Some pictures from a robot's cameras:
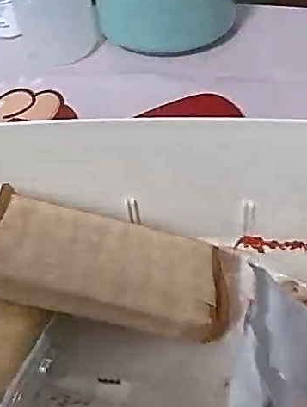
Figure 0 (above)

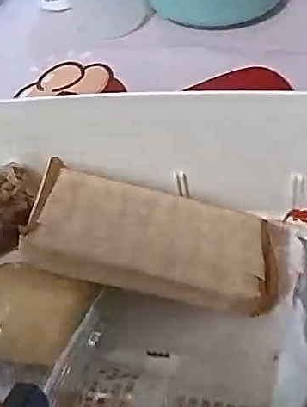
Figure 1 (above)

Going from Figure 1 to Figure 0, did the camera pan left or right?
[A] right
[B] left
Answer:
[A]
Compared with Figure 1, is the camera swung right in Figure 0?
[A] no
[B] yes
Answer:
[B]
